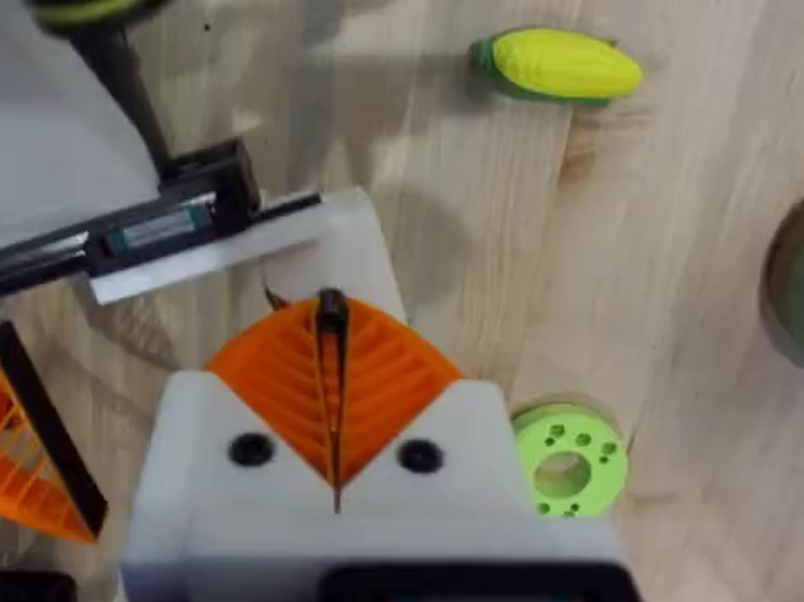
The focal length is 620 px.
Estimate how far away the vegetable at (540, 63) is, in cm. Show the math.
Real size: about 8.9 cm
Opposite edges: (470, 56), (643, 74)
Size in pixels = sqrt((643 - 470)^2 + (74 - 56)^2) = 174 px
Distance = focal length * real size / size in pixels = 620 * 8.9 / 174 = 31.7 cm
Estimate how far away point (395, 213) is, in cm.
36.9
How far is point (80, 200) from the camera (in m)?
0.15
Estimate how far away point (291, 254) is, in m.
0.19
